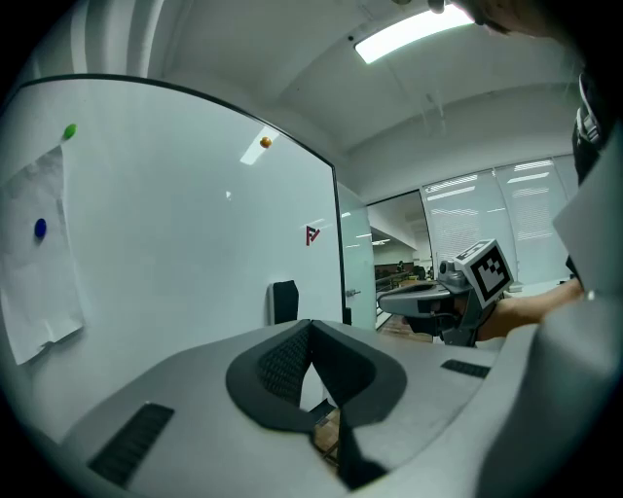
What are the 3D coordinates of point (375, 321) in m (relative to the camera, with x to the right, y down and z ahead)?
(1.076, 1.218, 2.219)

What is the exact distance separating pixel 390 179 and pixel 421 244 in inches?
47.85

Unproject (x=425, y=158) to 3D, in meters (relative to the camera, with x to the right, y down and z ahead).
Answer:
(1.786, -1.430, 1.730)

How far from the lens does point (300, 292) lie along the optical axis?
36.8 cm

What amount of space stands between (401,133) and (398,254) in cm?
220.9

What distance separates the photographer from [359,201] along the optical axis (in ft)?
7.945

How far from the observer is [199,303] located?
0.207 meters

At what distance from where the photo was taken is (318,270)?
1.410ft

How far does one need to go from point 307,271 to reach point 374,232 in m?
2.655

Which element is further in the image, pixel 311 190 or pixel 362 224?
pixel 362 224

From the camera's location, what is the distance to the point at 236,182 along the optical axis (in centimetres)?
27.9

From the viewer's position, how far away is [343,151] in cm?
261.1

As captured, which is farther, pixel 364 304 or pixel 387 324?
pixel 387 324

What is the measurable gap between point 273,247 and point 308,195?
21.1 centimetres

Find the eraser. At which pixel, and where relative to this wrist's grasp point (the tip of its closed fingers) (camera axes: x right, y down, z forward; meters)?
[283,302], offset (-0.067, 0.061, 0.194)

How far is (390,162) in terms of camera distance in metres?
2.120

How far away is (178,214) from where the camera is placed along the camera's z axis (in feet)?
0.649
